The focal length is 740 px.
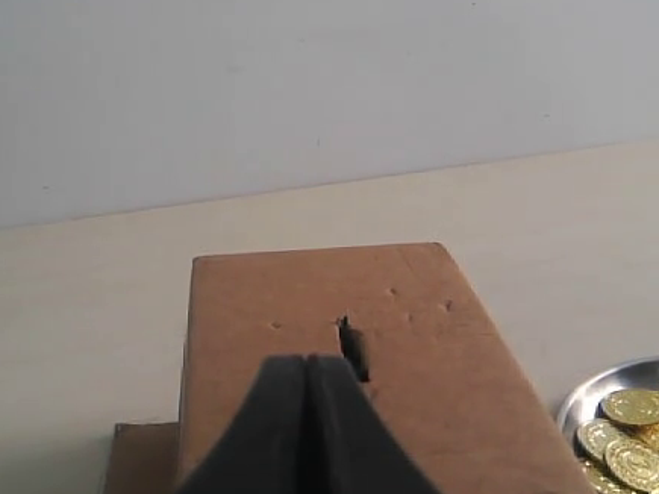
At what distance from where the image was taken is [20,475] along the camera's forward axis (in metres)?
0.391

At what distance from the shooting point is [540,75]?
29.11 inches

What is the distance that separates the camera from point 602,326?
0.510 meters

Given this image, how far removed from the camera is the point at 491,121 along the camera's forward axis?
74.8cm

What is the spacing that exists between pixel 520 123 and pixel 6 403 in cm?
54.4

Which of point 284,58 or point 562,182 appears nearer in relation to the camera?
point 284,58

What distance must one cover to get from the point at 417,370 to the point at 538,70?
0.521 meters

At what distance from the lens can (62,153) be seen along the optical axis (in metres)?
0.624

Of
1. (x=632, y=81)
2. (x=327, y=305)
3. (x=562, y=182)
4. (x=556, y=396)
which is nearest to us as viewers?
(x=327, y=305)

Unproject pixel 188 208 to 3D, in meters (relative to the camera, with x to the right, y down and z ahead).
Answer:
(-0.129, -0.035, 0.675)

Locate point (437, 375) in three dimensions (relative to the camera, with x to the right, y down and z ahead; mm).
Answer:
(42, 49, 294)

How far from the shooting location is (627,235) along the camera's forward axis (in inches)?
24.55

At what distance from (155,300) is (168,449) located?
158 millimetres

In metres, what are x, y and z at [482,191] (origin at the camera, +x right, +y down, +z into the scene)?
(0.143, -0.052, 0.702)

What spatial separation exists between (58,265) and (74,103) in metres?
0.136

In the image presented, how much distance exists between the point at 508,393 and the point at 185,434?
120 millimetres

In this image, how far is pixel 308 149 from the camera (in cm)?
69.7

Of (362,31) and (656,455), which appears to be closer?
(656,455)

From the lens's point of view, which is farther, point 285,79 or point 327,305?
point 285,79

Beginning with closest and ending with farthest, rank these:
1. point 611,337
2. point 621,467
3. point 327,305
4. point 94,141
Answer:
1. point 327,305
2. point 621,467
3. point 611,337
4. point 94,141

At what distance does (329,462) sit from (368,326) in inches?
9.37

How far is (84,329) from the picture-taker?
50.7 cm

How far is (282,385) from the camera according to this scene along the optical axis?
4.07 inches
